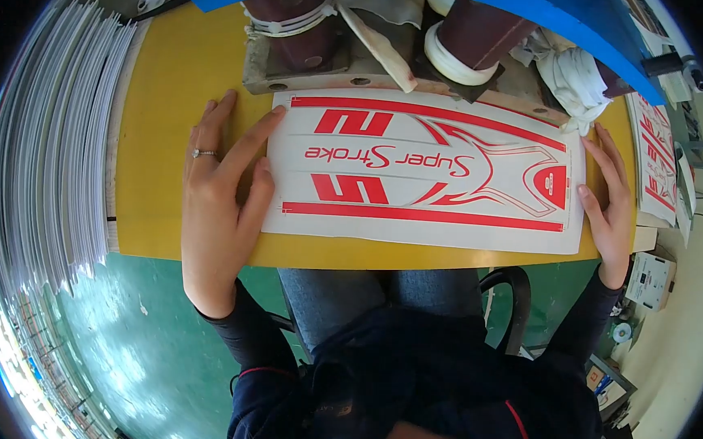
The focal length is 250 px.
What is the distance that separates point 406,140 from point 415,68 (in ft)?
0.197

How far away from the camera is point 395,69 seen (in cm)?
12.6

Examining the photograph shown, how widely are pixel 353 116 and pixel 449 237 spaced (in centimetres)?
12.3

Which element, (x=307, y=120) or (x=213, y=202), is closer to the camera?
(x=213, y=202)

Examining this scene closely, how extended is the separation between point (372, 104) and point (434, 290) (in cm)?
33.1

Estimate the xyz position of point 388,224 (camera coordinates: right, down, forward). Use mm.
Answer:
(28, 4, 189)

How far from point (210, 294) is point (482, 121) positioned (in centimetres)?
26.6

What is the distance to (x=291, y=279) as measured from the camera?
43.0 cm

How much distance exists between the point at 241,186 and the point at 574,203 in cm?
31.8

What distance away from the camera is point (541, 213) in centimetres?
18.5

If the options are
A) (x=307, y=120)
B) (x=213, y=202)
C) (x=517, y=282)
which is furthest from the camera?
(x=517, y=282)

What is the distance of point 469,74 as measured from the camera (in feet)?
0.395

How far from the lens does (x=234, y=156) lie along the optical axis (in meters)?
0.157

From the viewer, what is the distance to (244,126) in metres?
0.189

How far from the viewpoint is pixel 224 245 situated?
0.159 metres

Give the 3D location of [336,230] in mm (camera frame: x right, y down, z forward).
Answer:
(-11, 8, 189)

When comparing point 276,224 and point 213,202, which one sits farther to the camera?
point 276,224

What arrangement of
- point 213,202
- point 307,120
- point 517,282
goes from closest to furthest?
1. point 213,202
2. point 307,120
3. point 517,282

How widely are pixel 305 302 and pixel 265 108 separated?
1.128 feet

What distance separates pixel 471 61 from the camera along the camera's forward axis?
0.114m

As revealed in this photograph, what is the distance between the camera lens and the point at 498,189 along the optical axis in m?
0.185

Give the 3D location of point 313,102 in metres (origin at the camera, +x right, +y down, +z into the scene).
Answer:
(-0.031, -0.095, 0.182)

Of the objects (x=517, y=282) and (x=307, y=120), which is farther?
(x=517, y=282)
